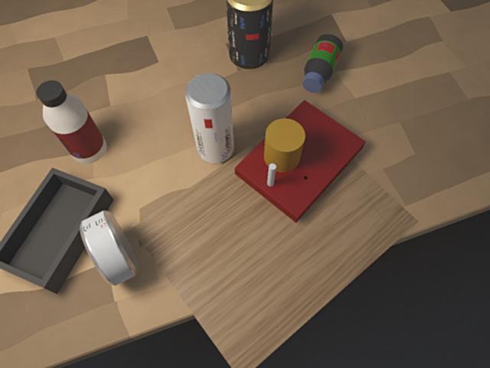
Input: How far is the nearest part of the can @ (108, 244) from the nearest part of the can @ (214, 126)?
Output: approximately 142mm
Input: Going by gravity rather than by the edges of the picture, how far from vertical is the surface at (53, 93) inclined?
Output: approximately 89 degrees
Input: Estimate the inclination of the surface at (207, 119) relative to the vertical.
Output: approximately 0 degrees
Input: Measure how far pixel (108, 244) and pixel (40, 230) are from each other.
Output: approximately 147mm
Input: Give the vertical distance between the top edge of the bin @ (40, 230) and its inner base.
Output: approximately 30mm
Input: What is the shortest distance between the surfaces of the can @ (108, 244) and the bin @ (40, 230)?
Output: approximately 8mm
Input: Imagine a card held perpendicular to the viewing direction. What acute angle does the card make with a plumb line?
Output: approximately 64 degrees
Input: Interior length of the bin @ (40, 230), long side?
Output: approximately 122mm
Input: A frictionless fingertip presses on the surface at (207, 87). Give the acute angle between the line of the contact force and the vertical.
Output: approximately 0 degrees
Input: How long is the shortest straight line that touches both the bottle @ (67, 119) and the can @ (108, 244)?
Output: approximately 107mm
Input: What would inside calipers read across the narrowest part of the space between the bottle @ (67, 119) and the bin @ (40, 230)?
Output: approximately 32mm
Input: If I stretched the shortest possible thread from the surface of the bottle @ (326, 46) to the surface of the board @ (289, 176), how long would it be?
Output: approximately 27mm
